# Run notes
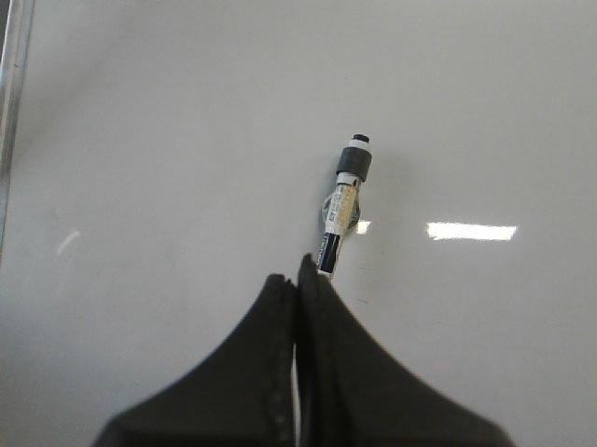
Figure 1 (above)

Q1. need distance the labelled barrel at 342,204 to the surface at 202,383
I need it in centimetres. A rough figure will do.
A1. roughly 28cm

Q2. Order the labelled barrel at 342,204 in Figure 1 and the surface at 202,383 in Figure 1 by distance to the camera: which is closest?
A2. the surface at 202,383 in Figure 1

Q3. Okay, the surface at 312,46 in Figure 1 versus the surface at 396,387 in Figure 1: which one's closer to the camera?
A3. the surface at 396,387 in Figure 1

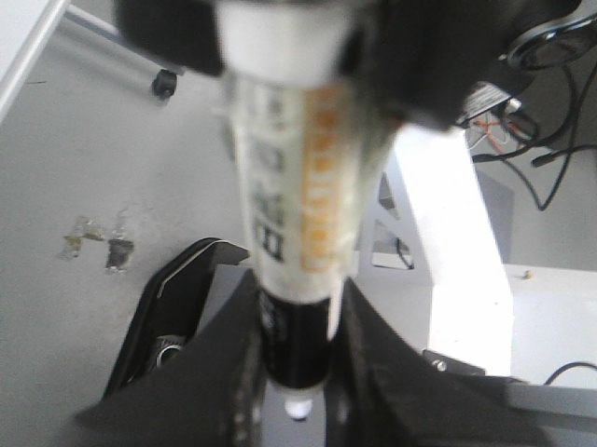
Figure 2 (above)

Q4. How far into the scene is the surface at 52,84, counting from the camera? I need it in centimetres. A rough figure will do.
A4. roughly 100cm

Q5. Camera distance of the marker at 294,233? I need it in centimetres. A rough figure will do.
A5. roughly 8cm

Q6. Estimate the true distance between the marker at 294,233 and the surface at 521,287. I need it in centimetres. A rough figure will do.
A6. roughly 60cm

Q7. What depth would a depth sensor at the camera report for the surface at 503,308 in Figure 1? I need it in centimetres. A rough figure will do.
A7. roughly 35cm

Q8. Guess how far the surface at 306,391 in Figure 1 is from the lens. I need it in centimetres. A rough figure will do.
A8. roughly 10cm

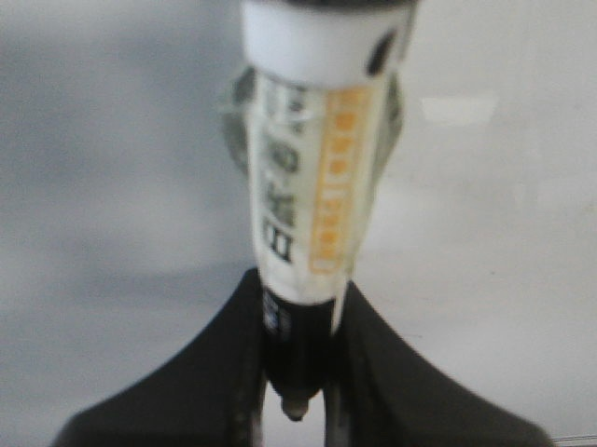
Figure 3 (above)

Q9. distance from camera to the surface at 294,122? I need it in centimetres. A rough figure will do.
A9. roughly 7cm

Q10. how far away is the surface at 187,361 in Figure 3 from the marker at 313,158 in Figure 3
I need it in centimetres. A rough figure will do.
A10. roughly 4cm

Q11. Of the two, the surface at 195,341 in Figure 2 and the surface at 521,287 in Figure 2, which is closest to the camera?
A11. the surface at 195,341 in Figure 2

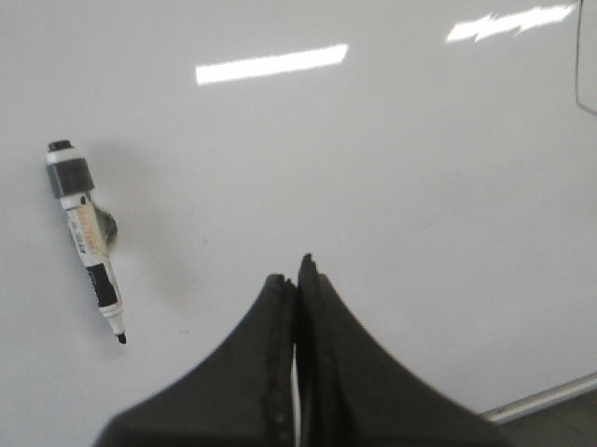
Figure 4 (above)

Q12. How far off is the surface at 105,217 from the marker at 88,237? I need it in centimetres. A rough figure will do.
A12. roughly 2cm

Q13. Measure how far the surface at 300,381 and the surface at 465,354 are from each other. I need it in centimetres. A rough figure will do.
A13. roughly 36cm

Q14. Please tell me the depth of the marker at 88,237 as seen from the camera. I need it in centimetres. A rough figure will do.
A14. roughly 29cm

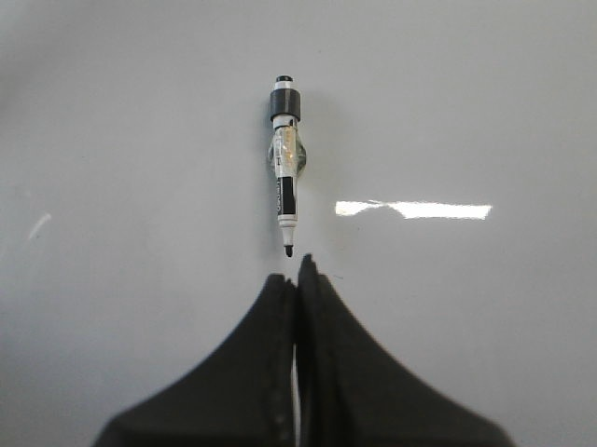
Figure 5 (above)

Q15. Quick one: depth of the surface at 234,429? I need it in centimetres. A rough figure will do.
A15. roughly 5cm

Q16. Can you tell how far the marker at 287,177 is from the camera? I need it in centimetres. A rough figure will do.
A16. roughly 33cm

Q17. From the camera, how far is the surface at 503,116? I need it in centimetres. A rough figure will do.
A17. roughly 36cm

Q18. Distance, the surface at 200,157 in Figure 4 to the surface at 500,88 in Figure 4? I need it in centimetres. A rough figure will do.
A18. roughly 25cm

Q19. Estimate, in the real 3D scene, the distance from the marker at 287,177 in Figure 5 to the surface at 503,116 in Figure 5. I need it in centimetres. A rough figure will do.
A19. roughly 18cm

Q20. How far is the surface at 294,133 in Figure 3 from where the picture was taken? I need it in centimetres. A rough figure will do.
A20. roughly 7cm

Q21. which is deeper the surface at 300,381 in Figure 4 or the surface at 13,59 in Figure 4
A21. the surface at 13,59 in Figure 4

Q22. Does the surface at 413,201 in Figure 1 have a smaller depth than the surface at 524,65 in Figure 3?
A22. no

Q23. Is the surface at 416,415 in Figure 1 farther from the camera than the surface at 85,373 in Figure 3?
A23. no

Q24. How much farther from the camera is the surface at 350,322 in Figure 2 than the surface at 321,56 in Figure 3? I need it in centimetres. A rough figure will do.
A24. 3cm

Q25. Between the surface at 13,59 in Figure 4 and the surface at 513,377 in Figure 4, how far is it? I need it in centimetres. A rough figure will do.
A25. roughly 48cm

